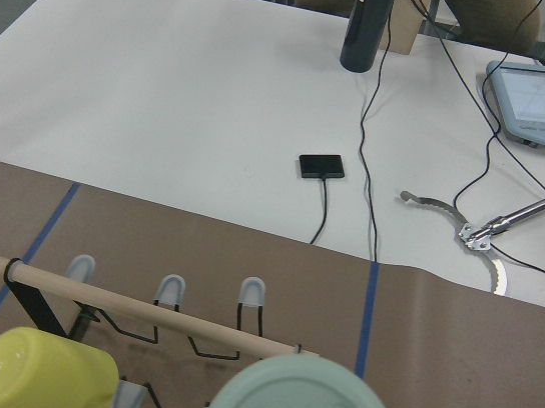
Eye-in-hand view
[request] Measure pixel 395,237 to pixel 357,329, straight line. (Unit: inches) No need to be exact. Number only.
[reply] 10
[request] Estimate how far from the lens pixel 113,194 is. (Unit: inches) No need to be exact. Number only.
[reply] 24
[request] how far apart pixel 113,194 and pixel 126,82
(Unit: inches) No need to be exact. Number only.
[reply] 14
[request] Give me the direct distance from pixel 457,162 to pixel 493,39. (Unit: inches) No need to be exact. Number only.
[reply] 18
